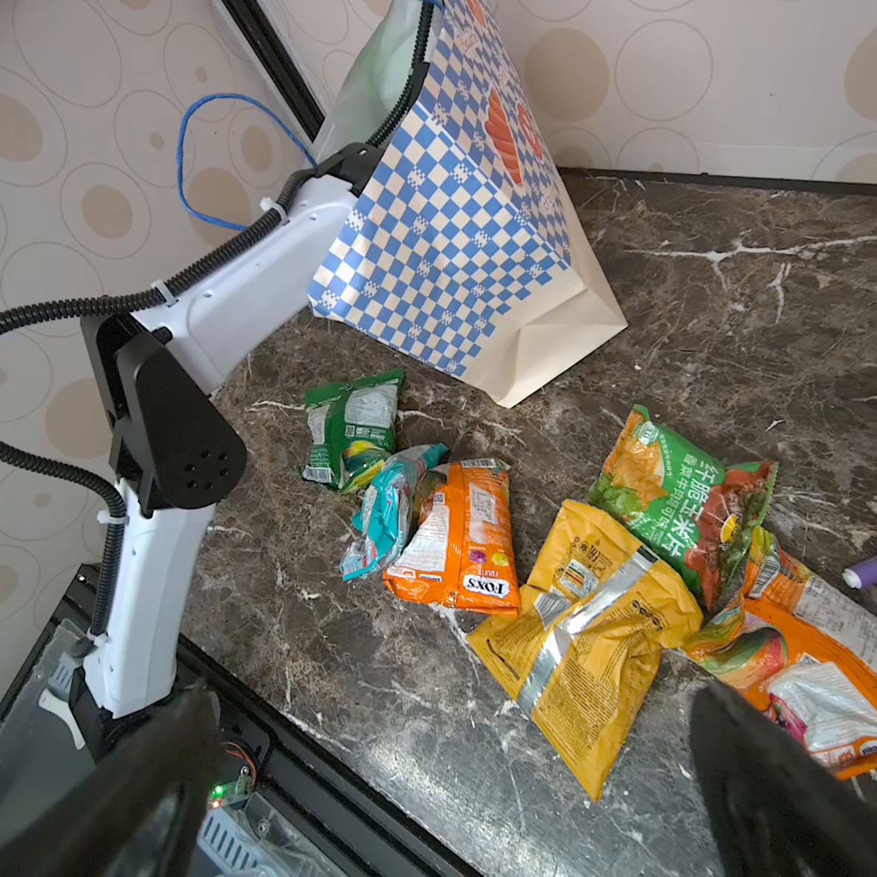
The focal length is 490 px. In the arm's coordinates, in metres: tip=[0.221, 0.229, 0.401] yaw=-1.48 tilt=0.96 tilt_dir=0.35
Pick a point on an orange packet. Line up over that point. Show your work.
Orange packet: pixel (455, 568)
Spot straight below the gripper: (606, 699)
Offset right in the image: about -0.124 m
Offset up in the image: about 0.101 m
Image right, in the arm's axes = (cos(yaw), sin(yaw)) = (cos(-1.48), sin(-1.48)) = (0.091, -0.996)
Image up, in the arm's axes = (-sin(yaw), cos(yaw)) = (0.996, 0.091)
Move = offset right * image right + offset up * image up = -0.124 * (0.091, -0.996) + 0.101 * (0.996, 0.091) = (0.089, 0.133) m
New position = tip + move = (0.221, 0.229) + (0.089, 0.133) = (0.310, 0.362) m
Distance to move = sqrt(0.089^2 + 0.133^2) = 0.160 m
Lined up to begin with (within 0.02 m)? 0.160 >= 0.02, so no
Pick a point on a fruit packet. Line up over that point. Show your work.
Fruit packet: pixel (689, 503)
Spot straight below the gripper: (606, 699)
Offset right in the image: about 0.084 m
Offset up in the image: about 0.141 m
Image right, in the arm's axes = (cos(yaw), sin(yaw)) = (cos(-1.48), sin(-1.48)) = (0.091, -0.996)
Image up, in the arm's axes = (-sin(yaw), cos(yaw)) = (0.996, 0.091)
Move = offset right * image right + offset up * image up = 0.084 * (0.091, -0.996) + 0.141 * (0.996, 0.091) = (0.148, -0.071) m
New position = tip + move = (0.221, 0.229) + (0.148, -0.071) = (0.369, 0.158) m
Distance to move = sqrt(0.148^2 + (-0.071)^2) = 0.164 m
Lined up to begin with (within 0.02 m)? 0.164 >= 0.02, so no
